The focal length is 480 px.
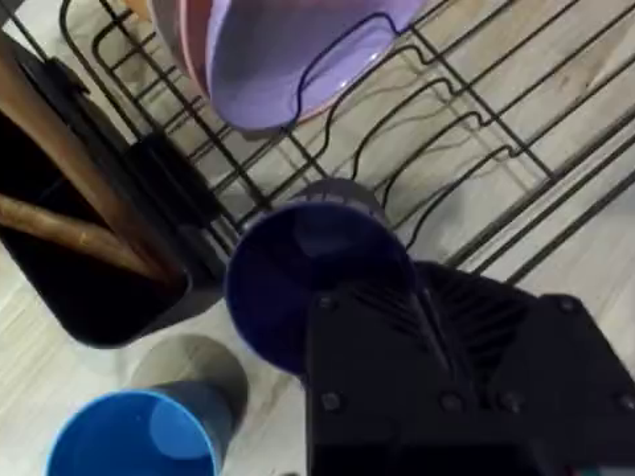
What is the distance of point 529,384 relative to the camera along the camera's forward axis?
126 mm

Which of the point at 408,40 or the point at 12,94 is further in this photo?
the point at 408,40

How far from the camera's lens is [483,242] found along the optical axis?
1.055 ft

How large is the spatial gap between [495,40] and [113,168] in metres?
0.273

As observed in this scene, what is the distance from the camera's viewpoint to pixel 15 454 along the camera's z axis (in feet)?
0.989

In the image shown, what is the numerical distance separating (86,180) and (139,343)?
147mm

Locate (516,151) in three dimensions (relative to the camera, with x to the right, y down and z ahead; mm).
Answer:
(133, -58, 330)

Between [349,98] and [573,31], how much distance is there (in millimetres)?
162

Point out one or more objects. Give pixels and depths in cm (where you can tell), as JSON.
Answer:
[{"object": "navy cup", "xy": [320, 283]}, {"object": "blue cup", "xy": [143, 430], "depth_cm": 29.4}]

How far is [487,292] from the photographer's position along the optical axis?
168 mm

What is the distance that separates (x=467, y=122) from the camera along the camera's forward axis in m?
0.334

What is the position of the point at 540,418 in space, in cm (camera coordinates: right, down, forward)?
(5.0, 4.0, 11.0)

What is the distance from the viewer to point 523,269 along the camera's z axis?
229 millimetres

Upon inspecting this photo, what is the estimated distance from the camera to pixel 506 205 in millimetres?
327

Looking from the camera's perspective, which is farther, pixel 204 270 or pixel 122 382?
pixel 122 382

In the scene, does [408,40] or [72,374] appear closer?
[72,374]

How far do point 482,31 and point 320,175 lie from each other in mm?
152

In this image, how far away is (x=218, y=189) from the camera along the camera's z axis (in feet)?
1.062
